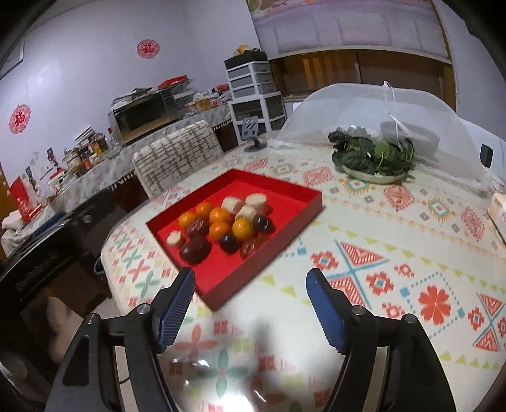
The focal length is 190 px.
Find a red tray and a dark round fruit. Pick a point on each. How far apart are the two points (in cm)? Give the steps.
Red tray: at (215, 286), depth ≈ 19.3 cm
Dark round fruit: at (229, 243), depth ≈ 26.5 cm
Difference across the image ≈ 3.8 cm
Depth difference = 26.5 - 19.3 = 7.2 cm
Total distance = sqrt(difference across the image^2 + depth difference^2) = sqrt(3.8^2 + 7.2^2) = 8.1 cm
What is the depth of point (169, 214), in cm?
36.9
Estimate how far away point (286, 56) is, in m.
1.165
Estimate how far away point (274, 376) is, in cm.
13.6
